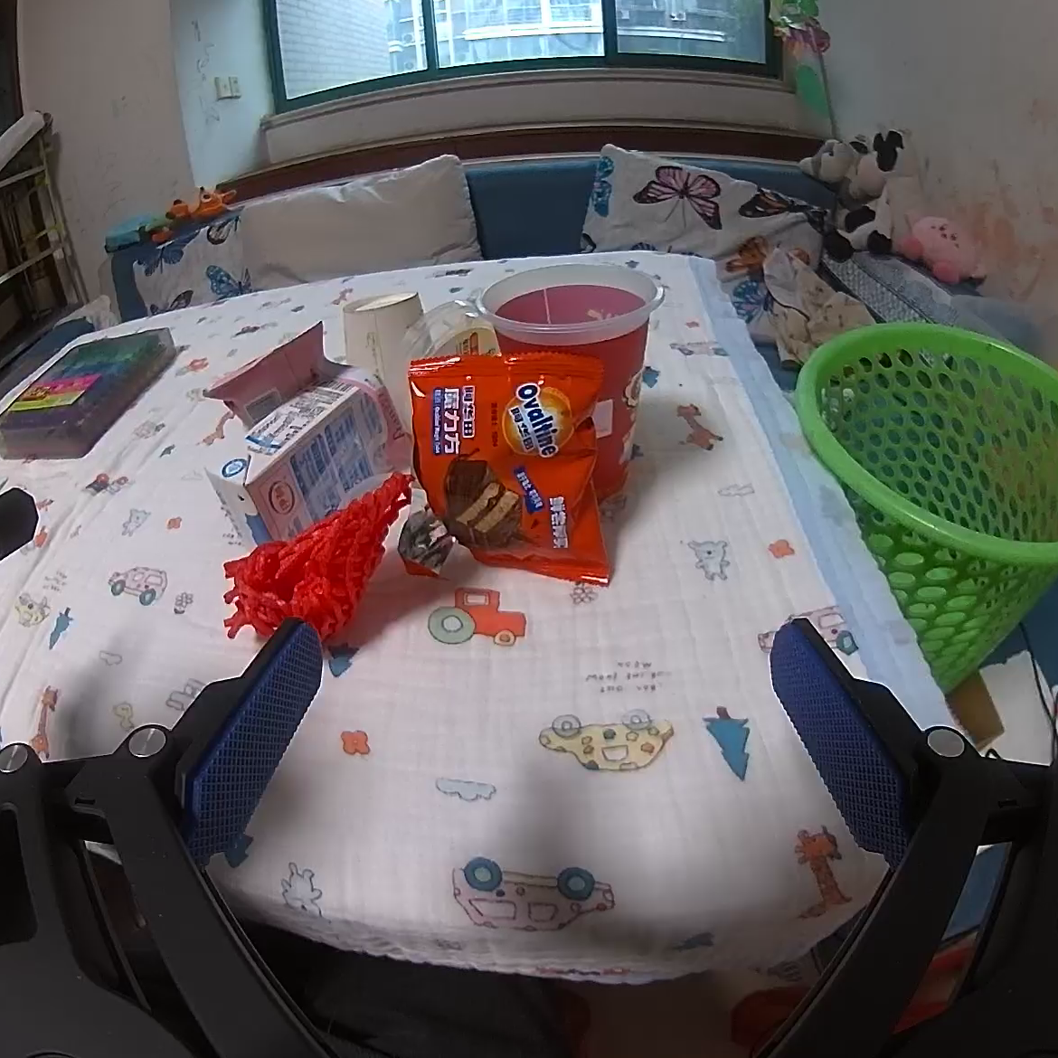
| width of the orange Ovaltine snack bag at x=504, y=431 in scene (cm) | 7.8 |
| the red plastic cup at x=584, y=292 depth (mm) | 298 |
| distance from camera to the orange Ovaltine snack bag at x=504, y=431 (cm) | 23.1 |
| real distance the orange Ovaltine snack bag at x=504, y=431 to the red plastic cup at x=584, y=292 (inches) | 4.4 |
